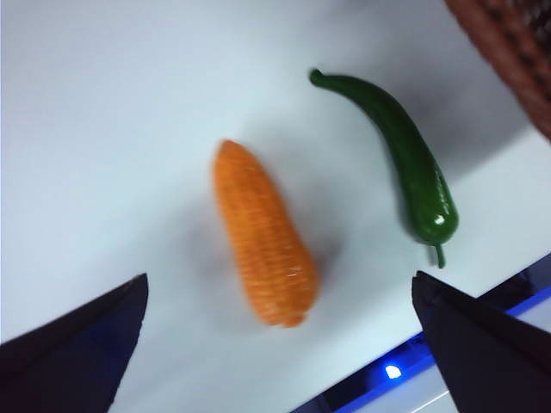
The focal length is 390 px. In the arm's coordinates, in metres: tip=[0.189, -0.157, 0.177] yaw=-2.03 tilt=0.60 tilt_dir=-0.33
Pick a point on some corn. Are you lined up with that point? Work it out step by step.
Corn: at (263, 237)
Where the gripper would land if lowered vertically: (300, 292)
Offset right in the image ≈ -0.023 m
Offset up in the image ≈ 0.035 m
Image right, in the arm's axes = (cos(yaw), sin(yaw)) = (cos(-2.03), sin(-2.03)) = (-0.443, -0.896)
Image up, in the arm's axes = (-sin(yaw), cos(yaw)) = (0.896, -0.443)
Move = offset right × image right + offset up × image up = -0.023 × (-0.443, -0.896) + 0.035 × (0.896, -0.443) = (0.042, 0.005) m
New position = tip + move = (0.189, -0.157) + (0.042, 0.005) = (0.231, -0.152) m
Length of the move = √(0.042² + 0.005²) = 0.042 m
Lined up (within 0.02 m)? 0.042 ≥ 0.02, so no
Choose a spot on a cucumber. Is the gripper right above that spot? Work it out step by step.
Cucumber: at (405, 163)
Where the gripper would land if lowered vertically: (300, 292)
Offset right in the image ≈ 0.075 m
Offset up in the image ≈ 0.087 m
Image right, in the arm's axes = (cos(yaw), sin(yaw)) = (cos(-2.03), sin(-2.03)) = (-0.443, -0.896)
Image up, in the arm's axes = (-sin(yaw), cos(yaw)) = (0.896, -0.443)
Move = offset right × image right + offset up × image up = 0.075 × (-0.443, -0.896) + 0.087 × (0.896, -0.443) = (0.045, -0.106) m
New position = tip + move = (0.189, -0.157) + (0.045, -0.106) = (0.234, -0.263) m
Length of the move = √(0.045² + (-0.106)²) = 0.115 m
Lined up (within 0.02 m)? 0.115 ≥ 0.02, so no
